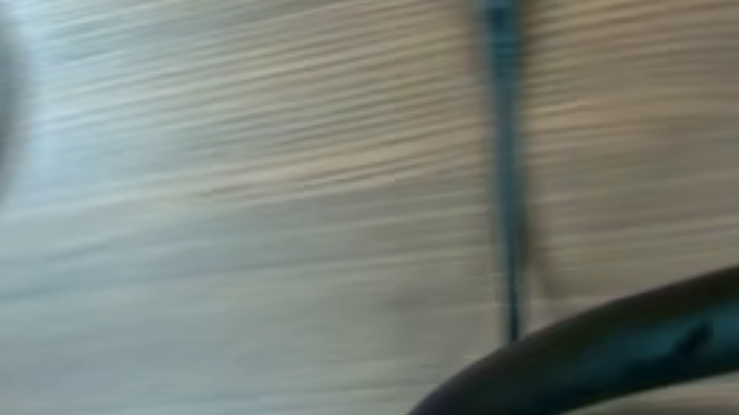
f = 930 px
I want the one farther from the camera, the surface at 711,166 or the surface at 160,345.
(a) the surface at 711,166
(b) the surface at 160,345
(b)
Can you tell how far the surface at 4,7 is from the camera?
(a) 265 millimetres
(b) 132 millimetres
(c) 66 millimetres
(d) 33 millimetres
(a)
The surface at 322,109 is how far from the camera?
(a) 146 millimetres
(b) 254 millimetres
(b)
